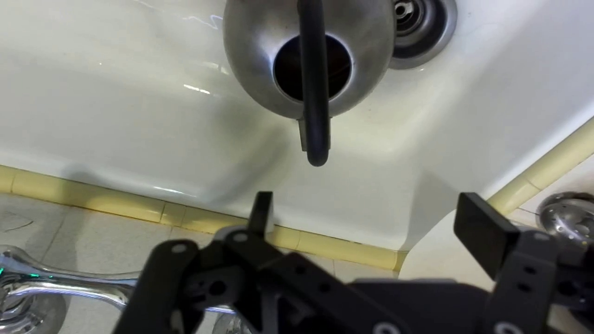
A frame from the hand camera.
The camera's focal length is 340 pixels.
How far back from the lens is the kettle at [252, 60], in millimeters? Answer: 345 millimeters.
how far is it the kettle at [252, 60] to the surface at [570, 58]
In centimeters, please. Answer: 32.0 centimeters.
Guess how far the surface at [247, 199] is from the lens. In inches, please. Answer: 16.9 inches.
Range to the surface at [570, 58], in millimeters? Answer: 343 millimeters.
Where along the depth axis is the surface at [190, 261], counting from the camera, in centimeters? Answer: 10.1 centimeters.
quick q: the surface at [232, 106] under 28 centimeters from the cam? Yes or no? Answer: No.
